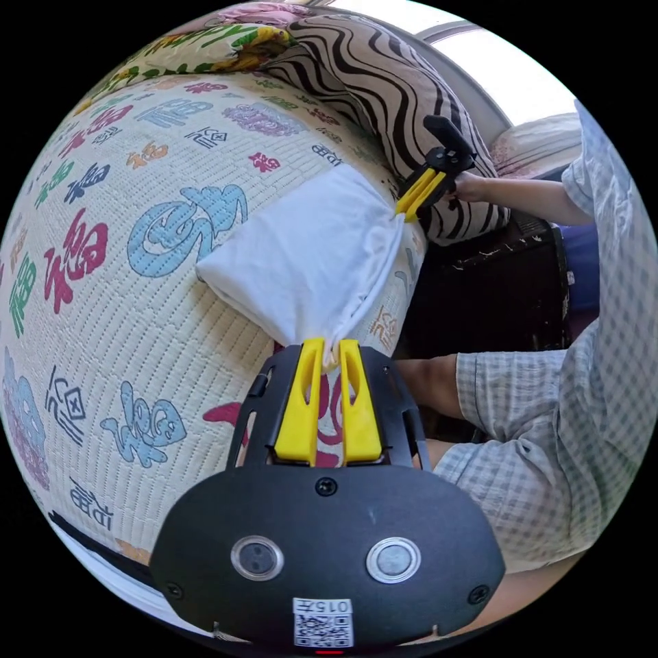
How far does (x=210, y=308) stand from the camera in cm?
15.8

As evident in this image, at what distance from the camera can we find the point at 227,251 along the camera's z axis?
14.5cm

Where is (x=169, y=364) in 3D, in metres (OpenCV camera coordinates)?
(-0.142, 0.024, 0.132)

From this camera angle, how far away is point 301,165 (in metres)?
0.236

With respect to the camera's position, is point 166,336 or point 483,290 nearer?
point 166,336

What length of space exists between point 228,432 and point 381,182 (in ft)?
1.729

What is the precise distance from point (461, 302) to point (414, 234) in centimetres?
25.9

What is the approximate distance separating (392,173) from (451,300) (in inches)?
15.72

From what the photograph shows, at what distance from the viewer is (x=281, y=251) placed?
16.5 centimetres

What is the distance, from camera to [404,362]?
1.549 ft

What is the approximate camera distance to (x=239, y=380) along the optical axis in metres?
0.168

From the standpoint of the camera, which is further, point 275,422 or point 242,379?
point 242,379

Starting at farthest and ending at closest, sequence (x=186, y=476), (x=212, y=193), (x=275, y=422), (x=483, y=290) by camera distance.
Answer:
1. (x=483, y=290)
2. (x=212, y=193)
3. (x=186, y=476)
4. (x=275, y=422)

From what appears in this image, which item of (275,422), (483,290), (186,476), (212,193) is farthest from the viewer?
(483,290)

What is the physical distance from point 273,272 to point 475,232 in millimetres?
530

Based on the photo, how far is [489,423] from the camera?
0.254 metres

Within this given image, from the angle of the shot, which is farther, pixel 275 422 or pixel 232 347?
pixel 232 347

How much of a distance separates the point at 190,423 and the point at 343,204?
0.305m

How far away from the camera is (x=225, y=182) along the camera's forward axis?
166 mm

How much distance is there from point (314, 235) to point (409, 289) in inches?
8.09

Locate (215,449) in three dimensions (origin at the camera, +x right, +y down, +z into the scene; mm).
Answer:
(-110, 106, 144)

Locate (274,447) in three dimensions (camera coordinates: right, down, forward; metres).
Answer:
(-0.021, 0.040, 0.062)

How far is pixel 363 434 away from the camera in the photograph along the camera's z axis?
6.7 cm
